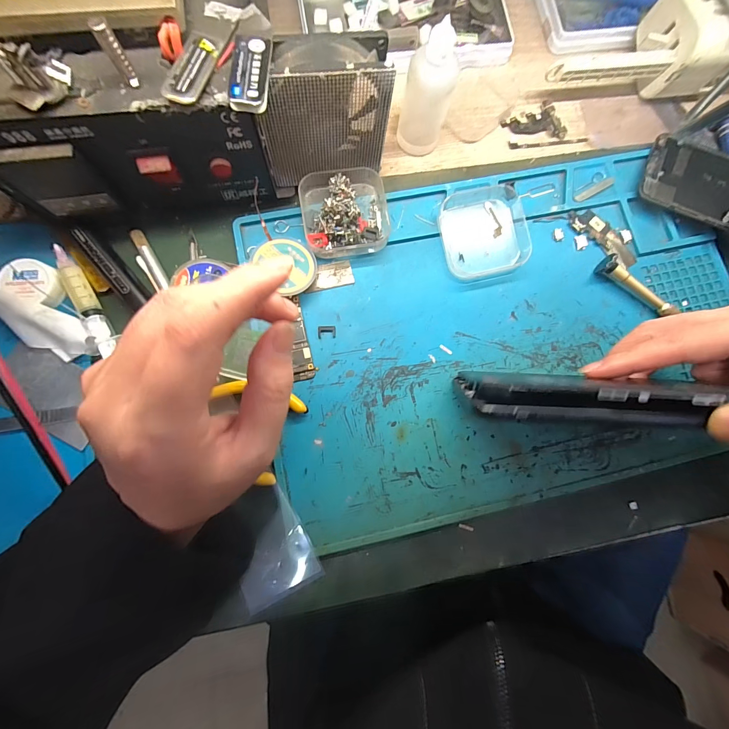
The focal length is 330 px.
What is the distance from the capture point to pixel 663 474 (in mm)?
237

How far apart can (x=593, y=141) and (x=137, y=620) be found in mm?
473

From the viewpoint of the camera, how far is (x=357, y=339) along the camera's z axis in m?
0.242

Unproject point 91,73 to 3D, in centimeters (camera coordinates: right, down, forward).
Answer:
(-13.9, -14.8, 16.7)

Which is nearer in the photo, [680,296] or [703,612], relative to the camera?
[680,296]

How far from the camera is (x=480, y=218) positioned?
10.07 inches

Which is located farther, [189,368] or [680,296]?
[680,296]

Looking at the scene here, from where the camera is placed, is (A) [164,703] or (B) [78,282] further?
(A) [164,703]

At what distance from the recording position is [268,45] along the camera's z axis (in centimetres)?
17.1

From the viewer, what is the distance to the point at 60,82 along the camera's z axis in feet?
0.529

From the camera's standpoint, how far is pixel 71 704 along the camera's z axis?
0.159 m

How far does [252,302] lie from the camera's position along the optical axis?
0.386 feet

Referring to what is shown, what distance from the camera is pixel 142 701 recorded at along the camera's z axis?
2.584 feet

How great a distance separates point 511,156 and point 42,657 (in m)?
0.432

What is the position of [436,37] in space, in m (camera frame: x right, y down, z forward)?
(0.045, -0.202, 0.202)

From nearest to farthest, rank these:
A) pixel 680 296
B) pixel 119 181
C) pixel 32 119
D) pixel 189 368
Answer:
pixel 189 368 < pixel 32 119 < pixel 119 181 < pixel 680 296

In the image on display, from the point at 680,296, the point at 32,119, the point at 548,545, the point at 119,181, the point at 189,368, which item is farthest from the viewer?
the point at 680,296

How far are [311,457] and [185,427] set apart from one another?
124mm

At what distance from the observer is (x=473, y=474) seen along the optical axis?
231mm

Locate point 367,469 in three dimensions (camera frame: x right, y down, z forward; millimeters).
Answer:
(2, 73, 228)

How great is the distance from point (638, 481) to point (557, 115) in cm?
30.6

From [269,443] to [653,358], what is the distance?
0.709 feet
